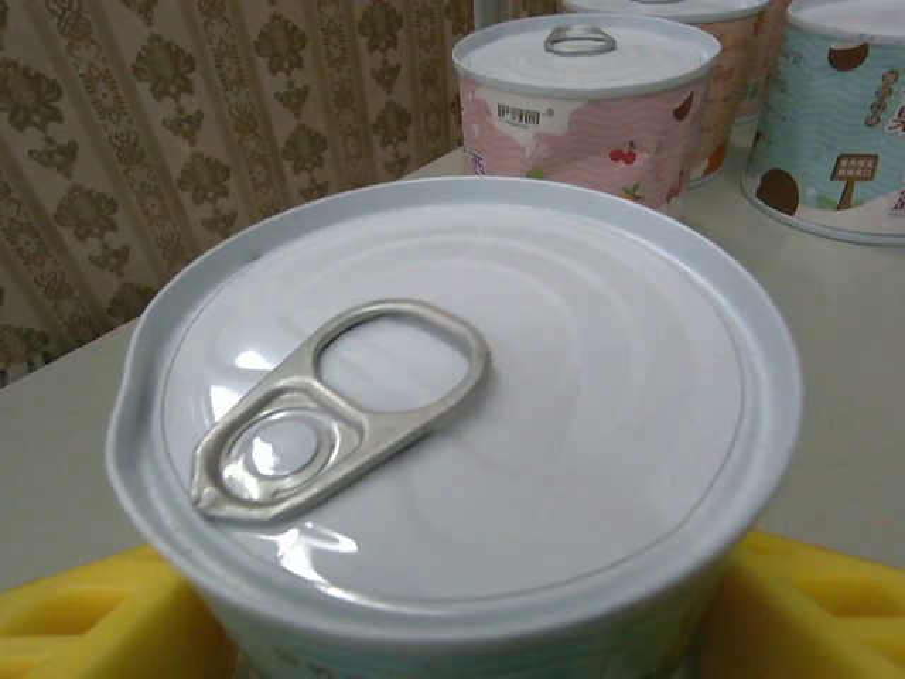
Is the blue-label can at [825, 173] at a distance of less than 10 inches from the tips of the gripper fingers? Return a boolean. true
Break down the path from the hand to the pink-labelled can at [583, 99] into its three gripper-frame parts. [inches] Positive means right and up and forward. [1.2, 2.7, 3.0]
